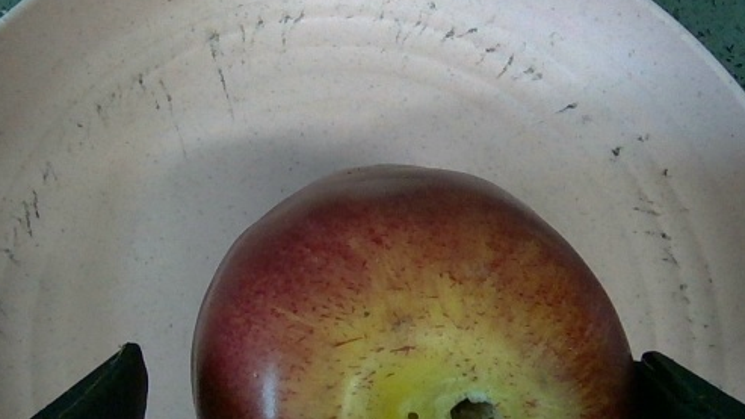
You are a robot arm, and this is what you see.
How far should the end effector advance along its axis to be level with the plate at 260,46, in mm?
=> It's 98 millimetres.
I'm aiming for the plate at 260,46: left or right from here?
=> Left, as far as I can tell.
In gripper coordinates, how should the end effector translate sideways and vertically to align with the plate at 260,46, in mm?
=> Move 28 millimetres to the left and 32 millimetres up.
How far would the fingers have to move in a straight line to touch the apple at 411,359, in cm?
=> Distance is 2.0 centimetres.
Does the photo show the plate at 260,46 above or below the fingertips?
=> The plate at 260,46 appears above the fingertips in the photo.
